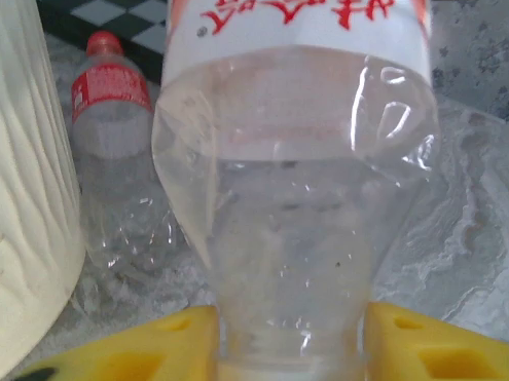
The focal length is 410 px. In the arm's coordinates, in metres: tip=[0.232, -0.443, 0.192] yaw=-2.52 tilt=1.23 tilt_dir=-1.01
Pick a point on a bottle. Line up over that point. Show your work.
Bottle: pixel (128, 221)
Where the gripper would land: (288, 327)
Gap right in the picture: about -0.081 m
Gap up in the picture: about 0.115 m
Picture right, in the arm's axes = (cos(yaw), sin(yaw)) = (cos(-2.52), sin(-2.52)) = (-0.813, -0.582)
Picture up, in the arm's axes = (-sin(yaw), cos(yaw)) = (0.582, -0.813)
Move = gap right * picture right + gap up * picture up = -0.081 * (-0.813, -0.582) + 0.115 * (0.582, -0.813) = (0.133, -0.046) m
Goal = tip + move = (0.232, -0.443) + (0.133, -0.046) = (0.365, -0.489) m
Length of the move = sqrt(0.133^2 + (-0.046)^2) = 0.141 m
Lined up already (within 0.02 m)? 0.141 >= 0.02, so no
